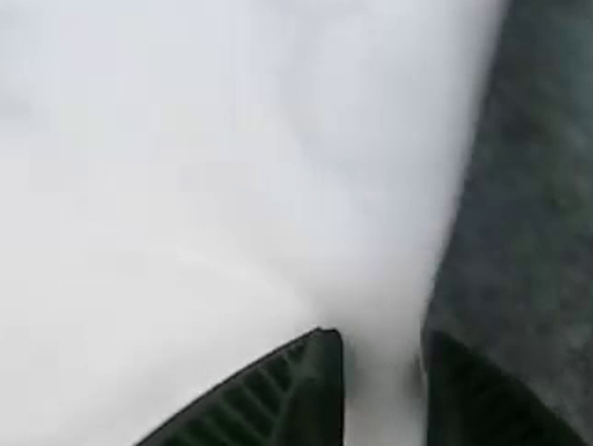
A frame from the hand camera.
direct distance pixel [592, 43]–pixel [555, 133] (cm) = 1.9
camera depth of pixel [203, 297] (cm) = 17.5
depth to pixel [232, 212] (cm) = 16.8
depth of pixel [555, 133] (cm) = 16.2
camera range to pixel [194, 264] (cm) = 17.2
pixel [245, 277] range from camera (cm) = 17.3
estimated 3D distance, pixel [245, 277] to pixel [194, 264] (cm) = 1.1
